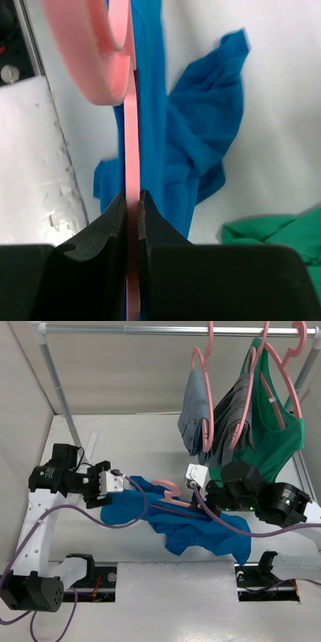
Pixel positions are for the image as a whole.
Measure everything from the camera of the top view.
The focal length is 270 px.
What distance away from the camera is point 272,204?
0.443 meters

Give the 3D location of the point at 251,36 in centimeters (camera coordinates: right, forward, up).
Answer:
(16.0, 47.4, 21.8)

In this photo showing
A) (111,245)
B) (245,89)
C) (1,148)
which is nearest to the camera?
(111,245)

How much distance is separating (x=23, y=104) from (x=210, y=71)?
0.313 m

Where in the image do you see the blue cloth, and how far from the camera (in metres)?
[193,133], 0.425 metres

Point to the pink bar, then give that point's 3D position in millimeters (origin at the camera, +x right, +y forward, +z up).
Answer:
(132, 133), at (-14, 128, 13)

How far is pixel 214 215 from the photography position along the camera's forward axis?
1.422ft

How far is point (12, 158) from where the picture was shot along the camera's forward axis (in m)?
0.410

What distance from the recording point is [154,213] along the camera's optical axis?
0.349 ft

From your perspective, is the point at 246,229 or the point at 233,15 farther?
the point at 233,15

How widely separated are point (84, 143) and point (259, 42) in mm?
351

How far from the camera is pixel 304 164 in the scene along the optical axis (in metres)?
0.456

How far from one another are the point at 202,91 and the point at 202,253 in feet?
1.390

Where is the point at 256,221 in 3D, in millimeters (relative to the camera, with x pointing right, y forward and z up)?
(154, 430, -98)

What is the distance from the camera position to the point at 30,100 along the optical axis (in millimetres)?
425

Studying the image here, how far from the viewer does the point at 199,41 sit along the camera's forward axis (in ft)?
1.524

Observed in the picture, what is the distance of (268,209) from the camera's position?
1.449 feet

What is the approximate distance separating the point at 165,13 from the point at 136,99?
408 mm

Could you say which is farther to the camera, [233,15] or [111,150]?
[233,15]
